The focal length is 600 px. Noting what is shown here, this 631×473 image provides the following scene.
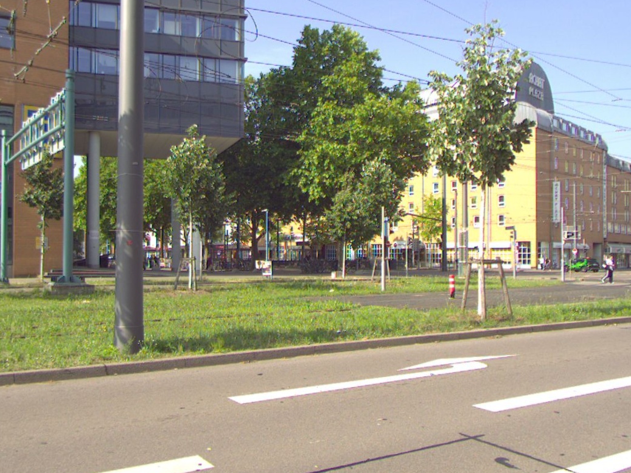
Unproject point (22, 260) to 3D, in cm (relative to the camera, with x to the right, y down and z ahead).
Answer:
(-1815, 143, 3499)

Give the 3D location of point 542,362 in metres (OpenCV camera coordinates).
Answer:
(2.83, 1.55, 8.11)

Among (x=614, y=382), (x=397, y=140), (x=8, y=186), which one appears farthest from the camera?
(x=397, y=140)

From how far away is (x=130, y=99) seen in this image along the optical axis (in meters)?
7.75

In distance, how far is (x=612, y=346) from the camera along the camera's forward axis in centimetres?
959

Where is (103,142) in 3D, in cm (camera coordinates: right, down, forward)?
(-1732, -738, 4704)

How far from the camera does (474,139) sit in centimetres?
1217

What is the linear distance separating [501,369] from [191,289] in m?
15.4

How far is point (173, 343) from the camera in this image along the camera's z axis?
8.34 metres

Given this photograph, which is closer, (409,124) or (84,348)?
(84,348)

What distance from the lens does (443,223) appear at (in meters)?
82.9

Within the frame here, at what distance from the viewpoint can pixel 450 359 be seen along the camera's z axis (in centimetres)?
810

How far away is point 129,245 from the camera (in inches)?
299

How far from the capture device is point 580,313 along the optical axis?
42.6 ft

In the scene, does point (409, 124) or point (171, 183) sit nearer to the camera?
point (171, 183)

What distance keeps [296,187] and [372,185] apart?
715 inches

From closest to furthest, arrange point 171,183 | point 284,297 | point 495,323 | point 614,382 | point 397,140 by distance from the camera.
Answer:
1. point 614,382
2. point 495,323
3. point 284,297
4. point 171,183
5. point 397,140

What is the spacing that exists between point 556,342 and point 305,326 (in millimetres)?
3950

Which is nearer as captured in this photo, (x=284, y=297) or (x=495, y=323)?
(x=495, y=323)

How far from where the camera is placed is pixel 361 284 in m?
26.3

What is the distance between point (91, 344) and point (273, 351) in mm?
2547

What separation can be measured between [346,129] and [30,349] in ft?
127

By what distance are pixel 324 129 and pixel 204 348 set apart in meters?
39.9
